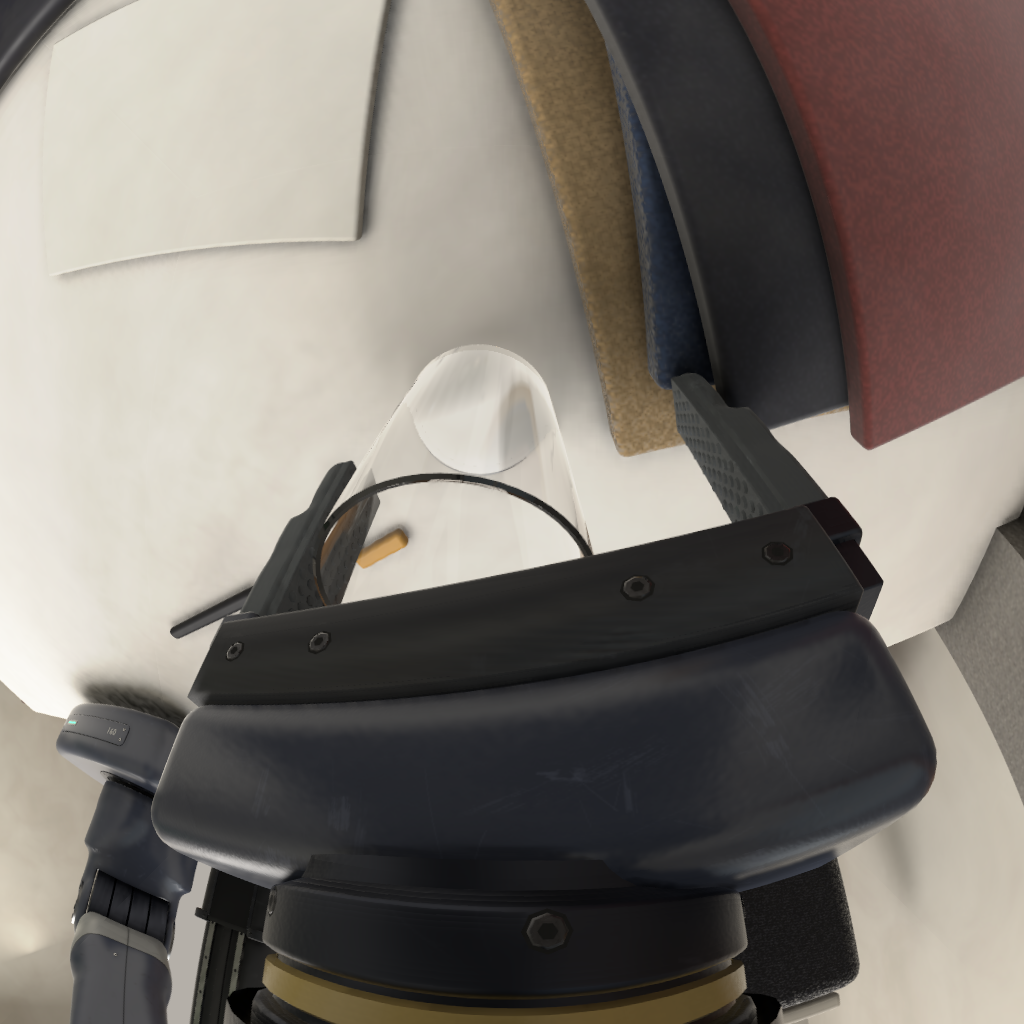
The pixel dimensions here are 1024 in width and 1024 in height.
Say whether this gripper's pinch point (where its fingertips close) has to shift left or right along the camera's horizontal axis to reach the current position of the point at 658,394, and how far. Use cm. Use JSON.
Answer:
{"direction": "right", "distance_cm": 5.5}

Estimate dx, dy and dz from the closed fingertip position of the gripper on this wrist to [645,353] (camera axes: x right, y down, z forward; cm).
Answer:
(4.8, -3.3, 0.1)

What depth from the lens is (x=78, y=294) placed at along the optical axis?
0.145 meters

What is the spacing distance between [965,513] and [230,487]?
18.83 inches

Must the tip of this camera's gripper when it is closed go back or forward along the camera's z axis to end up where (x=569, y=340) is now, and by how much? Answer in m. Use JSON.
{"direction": "forward", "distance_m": 0.021}

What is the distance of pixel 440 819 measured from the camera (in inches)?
1.65

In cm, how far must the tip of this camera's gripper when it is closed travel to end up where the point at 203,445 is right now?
16.6

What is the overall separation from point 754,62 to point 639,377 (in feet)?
0.381

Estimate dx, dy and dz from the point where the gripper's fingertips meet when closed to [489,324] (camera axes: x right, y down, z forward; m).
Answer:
(-0.008, -0.050, 0.017)

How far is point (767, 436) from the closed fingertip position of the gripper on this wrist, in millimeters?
82

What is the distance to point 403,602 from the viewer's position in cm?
7.2

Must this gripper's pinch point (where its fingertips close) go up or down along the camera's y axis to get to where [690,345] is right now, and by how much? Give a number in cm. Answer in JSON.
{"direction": "up", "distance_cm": 3.0}

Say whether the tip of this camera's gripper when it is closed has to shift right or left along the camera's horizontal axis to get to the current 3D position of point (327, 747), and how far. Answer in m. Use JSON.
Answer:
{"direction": "left", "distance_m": 0.024}

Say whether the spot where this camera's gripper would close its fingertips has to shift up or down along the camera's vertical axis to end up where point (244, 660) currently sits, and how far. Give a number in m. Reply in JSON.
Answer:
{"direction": "down", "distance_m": 0.050}

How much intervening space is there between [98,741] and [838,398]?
2.198 ft

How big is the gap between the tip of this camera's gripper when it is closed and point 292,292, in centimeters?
11.0

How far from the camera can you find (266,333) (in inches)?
6.69

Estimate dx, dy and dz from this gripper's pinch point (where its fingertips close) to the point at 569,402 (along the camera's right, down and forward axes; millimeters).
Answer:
(24, -23, 37)

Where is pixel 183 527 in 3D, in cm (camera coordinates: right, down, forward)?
(-20.0, 0.9, 23.5)

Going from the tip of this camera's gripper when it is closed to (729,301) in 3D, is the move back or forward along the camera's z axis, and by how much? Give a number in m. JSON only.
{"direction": "back", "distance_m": 0.042}
